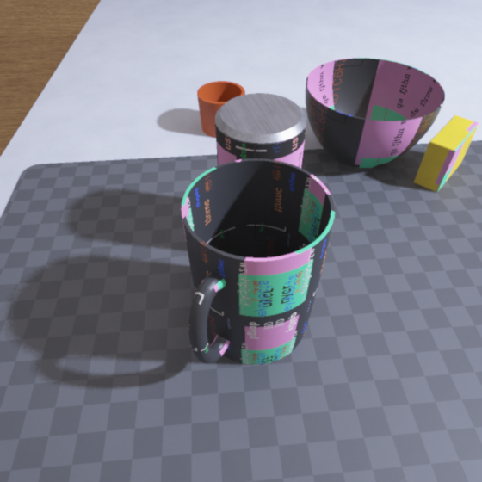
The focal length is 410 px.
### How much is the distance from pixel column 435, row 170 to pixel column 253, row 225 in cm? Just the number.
22

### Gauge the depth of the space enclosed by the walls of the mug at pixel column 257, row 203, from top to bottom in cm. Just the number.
11

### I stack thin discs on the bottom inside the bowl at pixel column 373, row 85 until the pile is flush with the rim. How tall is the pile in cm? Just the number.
7

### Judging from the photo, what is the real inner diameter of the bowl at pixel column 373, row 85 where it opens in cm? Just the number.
14

